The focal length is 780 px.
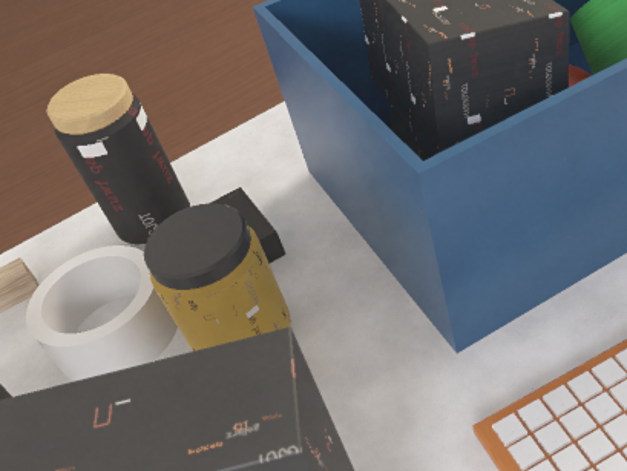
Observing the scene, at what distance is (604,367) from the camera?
1.606ft

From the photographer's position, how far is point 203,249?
0.53 m

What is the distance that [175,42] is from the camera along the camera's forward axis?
241.9cm

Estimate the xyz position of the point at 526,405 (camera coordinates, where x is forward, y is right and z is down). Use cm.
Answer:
(48.6, 13.5, 10.8)

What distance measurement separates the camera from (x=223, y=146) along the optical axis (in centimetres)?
80.0

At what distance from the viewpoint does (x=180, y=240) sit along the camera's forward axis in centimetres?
54.5

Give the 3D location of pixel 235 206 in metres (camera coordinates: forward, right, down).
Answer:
(0.683, -0.065, -0.025)

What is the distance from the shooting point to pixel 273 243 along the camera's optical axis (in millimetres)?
653

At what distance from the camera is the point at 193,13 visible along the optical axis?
8.298 feet

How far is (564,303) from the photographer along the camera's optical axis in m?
0.56

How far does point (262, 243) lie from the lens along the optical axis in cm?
64.7
